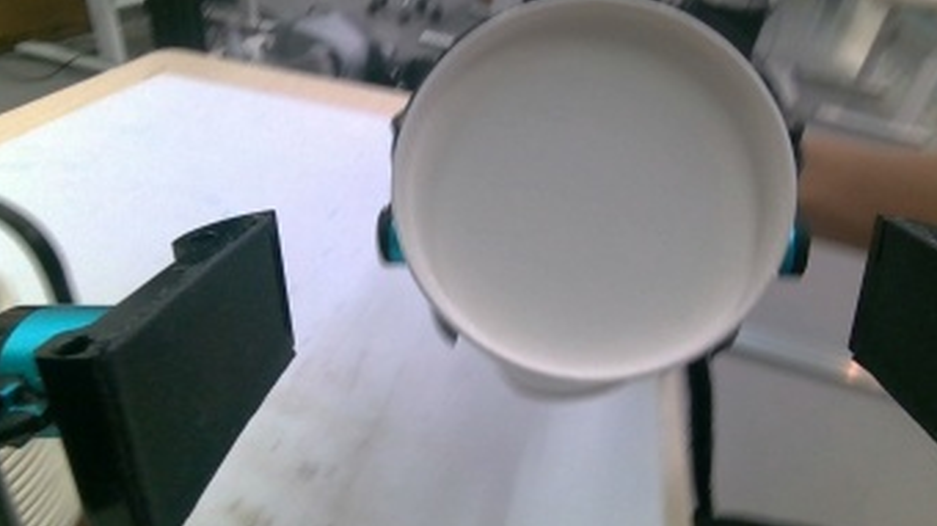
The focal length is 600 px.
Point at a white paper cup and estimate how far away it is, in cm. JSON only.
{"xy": [593, 166], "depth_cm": 9.4}
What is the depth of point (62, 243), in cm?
36.8
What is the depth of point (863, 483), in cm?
110.5
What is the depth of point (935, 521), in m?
1.035
